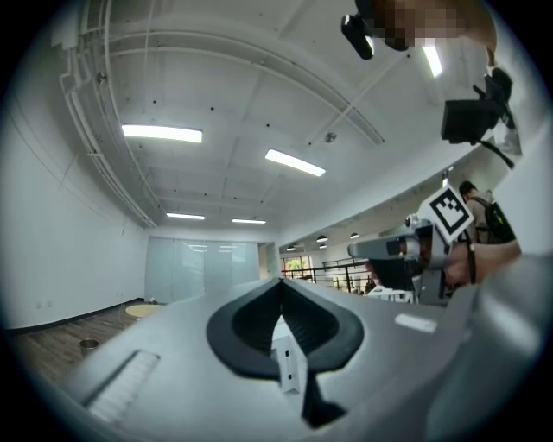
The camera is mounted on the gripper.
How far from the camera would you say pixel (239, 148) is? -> ~2.48 m
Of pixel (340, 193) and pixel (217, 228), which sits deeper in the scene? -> pixel (217, 228)
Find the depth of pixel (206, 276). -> ~3.89 m
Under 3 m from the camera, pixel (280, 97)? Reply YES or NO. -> YES
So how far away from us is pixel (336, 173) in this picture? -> ~3.05 m
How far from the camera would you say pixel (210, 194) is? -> ~3.91 m
